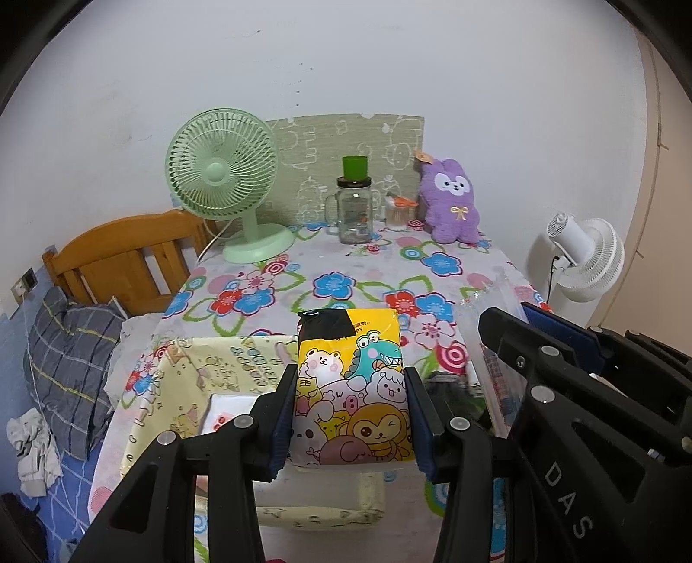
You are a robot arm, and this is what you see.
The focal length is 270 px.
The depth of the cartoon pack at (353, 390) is 9.9 cm.
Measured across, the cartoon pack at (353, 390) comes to 4.4 cm.
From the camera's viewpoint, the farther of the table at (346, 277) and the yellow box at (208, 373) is the table.
